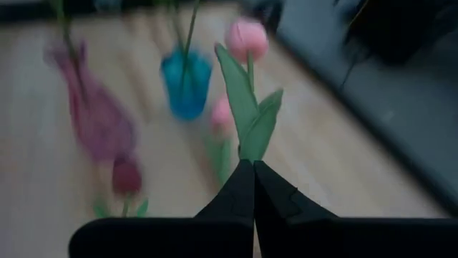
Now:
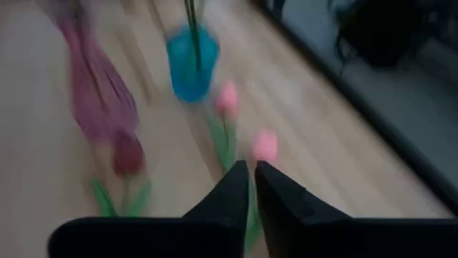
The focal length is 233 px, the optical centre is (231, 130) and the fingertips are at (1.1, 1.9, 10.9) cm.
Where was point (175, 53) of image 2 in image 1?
[169, 76]
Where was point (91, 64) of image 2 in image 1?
[88, 96]
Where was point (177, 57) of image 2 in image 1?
[171, 80]
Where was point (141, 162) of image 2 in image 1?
[139, 182]
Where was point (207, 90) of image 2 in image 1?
[203, 108]
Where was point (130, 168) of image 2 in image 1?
[129, 189]
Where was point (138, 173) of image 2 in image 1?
[137, 192]
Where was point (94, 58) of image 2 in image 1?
[90, 89]
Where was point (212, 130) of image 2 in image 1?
[207, 147]
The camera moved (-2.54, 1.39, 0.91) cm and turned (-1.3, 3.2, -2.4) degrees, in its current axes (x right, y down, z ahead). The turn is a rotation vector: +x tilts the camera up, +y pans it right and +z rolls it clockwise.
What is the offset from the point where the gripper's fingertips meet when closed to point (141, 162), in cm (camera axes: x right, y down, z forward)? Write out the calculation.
Same point in image 1: (139, 182)
Lens distortion: small
Corrected for the turn = (139, 182) rotated by (1.3, -3.2, 2.4) degrees = (122, 173)
Disparity in x = 122 - 141 = -19 px
Pixels from centre = 122 - 231 = -109 px
Depth = (focal length · move right - pixels from centre · move ahead) / disparity = (233 · (-2.54) - (-109) · 0.91) / (-19) = (-591.82 - (-99.19)) / (-19) = -492.63 / (-19) = 25.9 cm
Right of the camera = (x - centre x) · depth / focal length = (141 - 231) · 25.9 / 233 = -10.0 cm
Down from the camera = (y - centre y) · depth / focal length = (162 - 130) · 25.9 / 233 = 3.6 cm
Offset = (right, down, depth) - fingertips = (-10.0, 3.6, 25.9) - (1.1, 1.9, 10.9) = (-11.1, 1.7, 15.0) cm
Between the fingers? no
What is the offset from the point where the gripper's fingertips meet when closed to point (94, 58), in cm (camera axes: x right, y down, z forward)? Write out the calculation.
Same point in image 1: (90, 89)
Lens distortion: small
Corrected for the turn = (90, 89) rotated by (1.3, -3.2, 2.4) degrees = (73, 76)
Disparity in x = 73 - 94 = -21 px
Pixels from centre = 73 - 231 = -158 px
Depth = (focal length · move right - pixels from centre · move ahead) / disparity = (233 · (-2.54) - (-158) · 0.91) / (-21) = (-591.82 - (-143.78)) / (-21) = -448.04 / (-21) = 21.3 cm
Right of the camera = (x - centre x) · depth / focal length = (94 - 231) · 21.3 / 233 = -12.5 cm
Down from the camera = (y - centre y) · depth / focal length = (58 - 130) · 21.3 / 233 = -6.6 cm
Offset = (right, down, depth) - fingertips = (-12.5, -6.6, 21.3) - (1.1, 1.9, 10.9) = (-13.6, -8.5, 10.4) cm
Between the fingers? no
